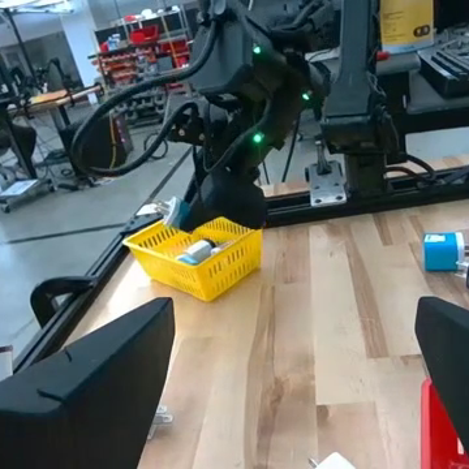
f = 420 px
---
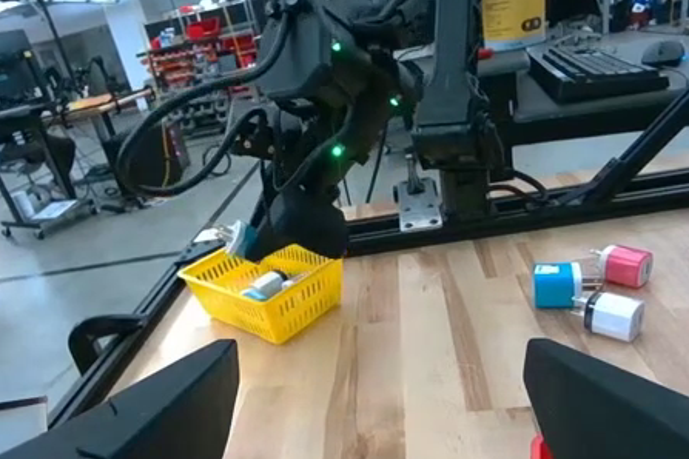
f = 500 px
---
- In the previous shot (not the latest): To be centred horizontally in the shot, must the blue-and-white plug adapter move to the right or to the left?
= left
